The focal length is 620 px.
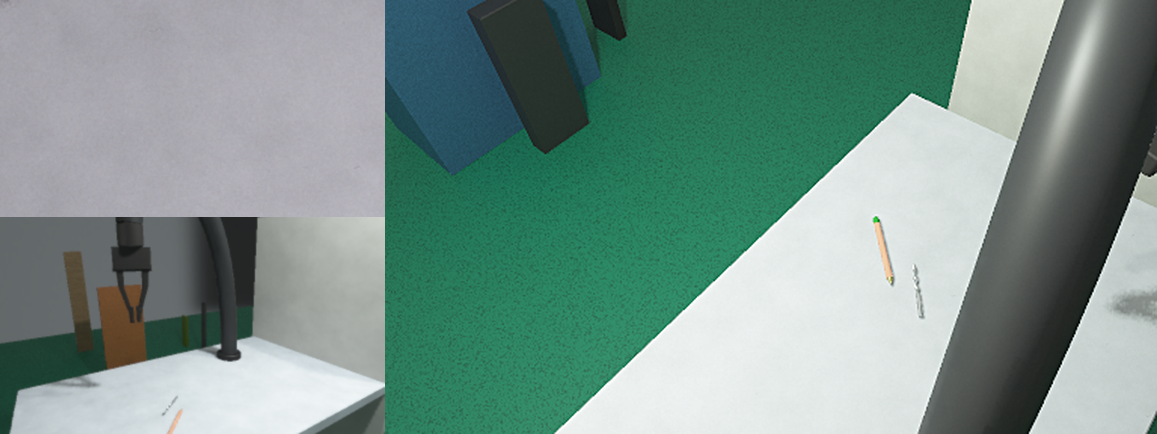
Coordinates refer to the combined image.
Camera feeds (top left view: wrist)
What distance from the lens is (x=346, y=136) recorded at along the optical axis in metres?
0.337

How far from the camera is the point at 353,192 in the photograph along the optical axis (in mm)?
340

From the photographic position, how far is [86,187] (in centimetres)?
34.4

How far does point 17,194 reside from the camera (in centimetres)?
34.6

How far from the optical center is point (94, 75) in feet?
1.109
